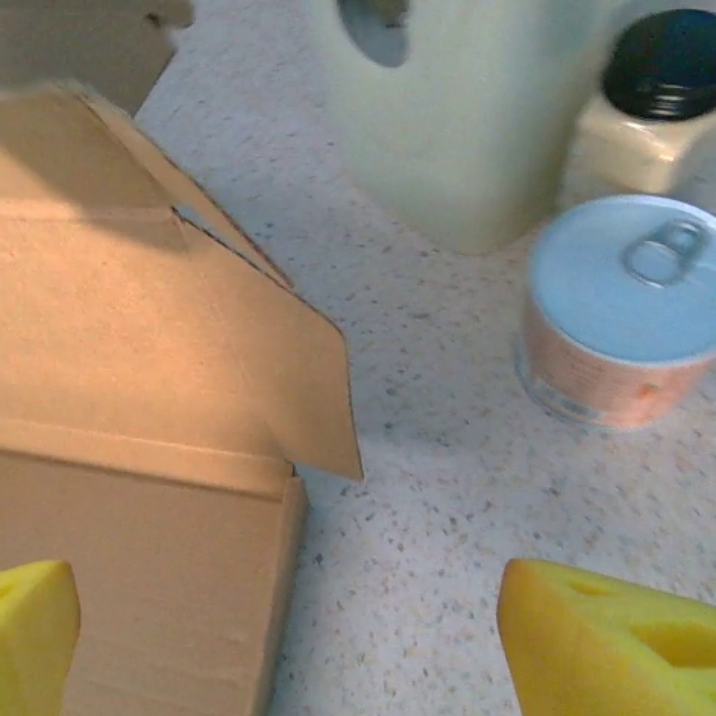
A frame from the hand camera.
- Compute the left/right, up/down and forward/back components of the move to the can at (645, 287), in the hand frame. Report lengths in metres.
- 0.131 m to the right, 0.005 m up and 0.138 m forward
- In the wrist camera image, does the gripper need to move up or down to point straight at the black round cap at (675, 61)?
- Up
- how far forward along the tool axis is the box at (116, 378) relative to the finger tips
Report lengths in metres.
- 0.109 m
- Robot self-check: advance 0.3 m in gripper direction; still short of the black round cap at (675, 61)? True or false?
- False
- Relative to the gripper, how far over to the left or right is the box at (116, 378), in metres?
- 0.056 m to the left
